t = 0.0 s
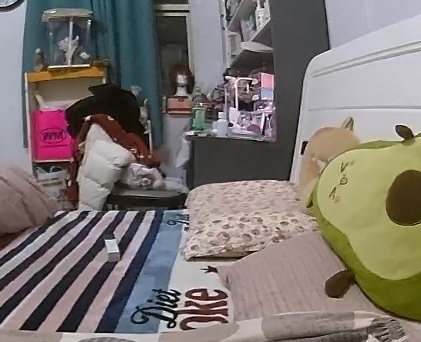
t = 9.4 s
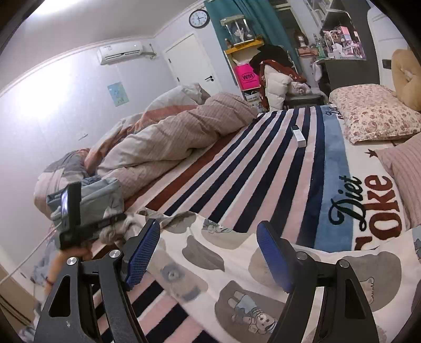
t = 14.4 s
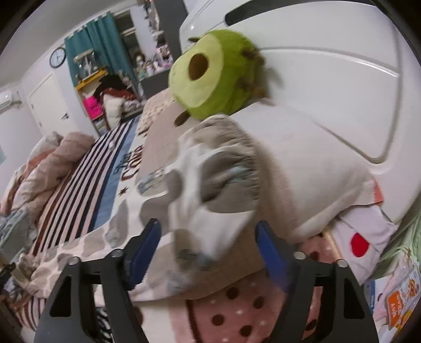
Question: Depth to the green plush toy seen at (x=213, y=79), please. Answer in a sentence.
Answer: The green plush toy seen at (x=213, y=79) sits about 1.1 ft away.

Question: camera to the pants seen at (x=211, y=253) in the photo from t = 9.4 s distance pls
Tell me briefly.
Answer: Looks like 0.9 ft.

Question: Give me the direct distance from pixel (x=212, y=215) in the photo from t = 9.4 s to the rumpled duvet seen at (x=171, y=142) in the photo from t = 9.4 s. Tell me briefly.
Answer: Somewhere around 1.2 ft.

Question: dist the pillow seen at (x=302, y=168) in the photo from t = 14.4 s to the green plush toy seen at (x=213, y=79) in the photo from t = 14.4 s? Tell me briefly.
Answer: Around 1.0 ft.

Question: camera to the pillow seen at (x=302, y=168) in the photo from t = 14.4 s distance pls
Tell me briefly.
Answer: 0.6 ft.

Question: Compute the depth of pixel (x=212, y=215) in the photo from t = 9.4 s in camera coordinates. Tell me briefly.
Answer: 1.2 ft, roughly.

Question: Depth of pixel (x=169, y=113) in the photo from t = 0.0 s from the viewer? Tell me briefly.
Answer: 10.2 ft from the camera.

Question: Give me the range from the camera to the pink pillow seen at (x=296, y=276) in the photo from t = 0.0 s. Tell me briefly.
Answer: 1.9 ft from the camera.

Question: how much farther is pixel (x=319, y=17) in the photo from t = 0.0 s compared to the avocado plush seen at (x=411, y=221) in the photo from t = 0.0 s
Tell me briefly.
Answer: 3.3 ft behind.

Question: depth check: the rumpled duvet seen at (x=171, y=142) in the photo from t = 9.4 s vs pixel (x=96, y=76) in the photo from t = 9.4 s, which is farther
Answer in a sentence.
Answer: Pixel (x=96, y=76) in the photo from t = 9.4 s, it's more distant.

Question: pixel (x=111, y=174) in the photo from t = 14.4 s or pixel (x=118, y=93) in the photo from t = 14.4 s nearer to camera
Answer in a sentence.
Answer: Pixel (x=111, y=174) in the photo from t = 14.4 s sits closer.

